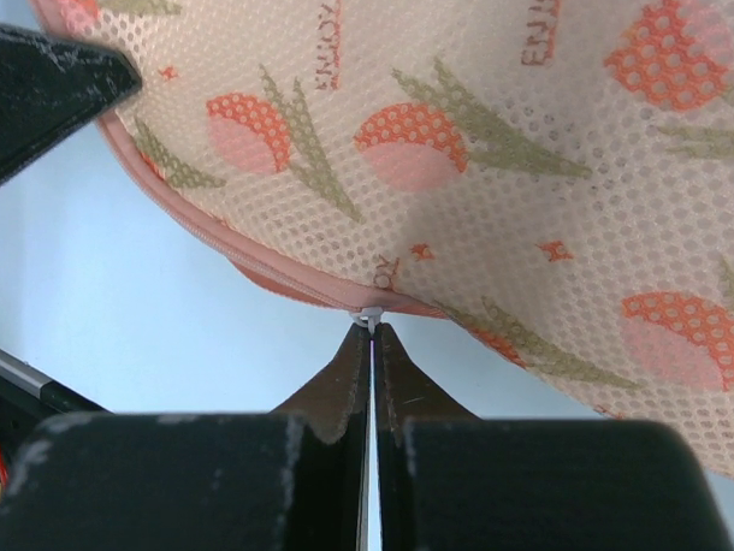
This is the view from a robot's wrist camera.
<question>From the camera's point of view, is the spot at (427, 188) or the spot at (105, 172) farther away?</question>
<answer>spot at (105, 172)</answer>
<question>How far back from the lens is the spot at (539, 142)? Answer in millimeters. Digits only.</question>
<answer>106</answer>
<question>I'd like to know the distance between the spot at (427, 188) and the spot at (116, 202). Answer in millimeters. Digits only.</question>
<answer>164</answer>
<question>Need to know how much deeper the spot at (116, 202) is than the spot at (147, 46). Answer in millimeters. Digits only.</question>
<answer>76</answer>
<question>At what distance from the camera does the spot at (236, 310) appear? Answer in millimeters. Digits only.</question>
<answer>206</answer>
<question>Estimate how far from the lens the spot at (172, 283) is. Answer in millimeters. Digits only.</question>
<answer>216</answer>
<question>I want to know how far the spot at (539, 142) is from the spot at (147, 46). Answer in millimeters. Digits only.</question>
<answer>117</answer>
